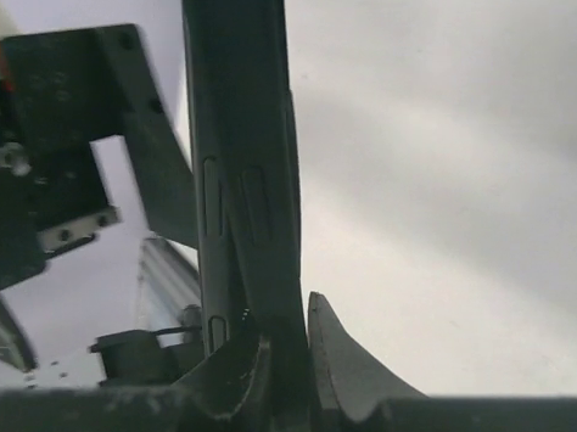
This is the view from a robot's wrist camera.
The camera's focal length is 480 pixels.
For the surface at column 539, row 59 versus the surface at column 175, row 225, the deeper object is the surface at column 539, row 59.
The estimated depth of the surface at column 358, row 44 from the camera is 39.9 cm.
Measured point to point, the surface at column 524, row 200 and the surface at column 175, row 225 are 20.3 cm apart.
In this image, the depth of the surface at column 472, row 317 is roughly 30.6 cm.
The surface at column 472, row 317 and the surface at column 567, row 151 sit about 11.7 cm from each other.
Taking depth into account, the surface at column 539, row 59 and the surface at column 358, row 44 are 16.0 cm apart.
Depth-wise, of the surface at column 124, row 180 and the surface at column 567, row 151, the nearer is the surface at column 567, row 151.
